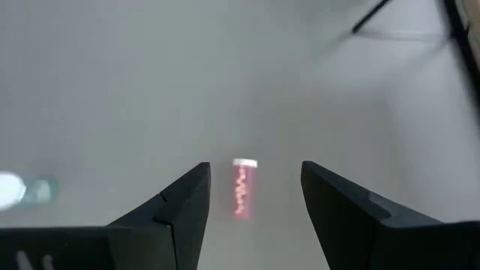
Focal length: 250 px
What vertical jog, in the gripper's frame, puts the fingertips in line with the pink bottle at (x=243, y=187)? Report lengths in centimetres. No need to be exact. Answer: Down by 10 cm.
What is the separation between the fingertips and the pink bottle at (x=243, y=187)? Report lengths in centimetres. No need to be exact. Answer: 17 cm.
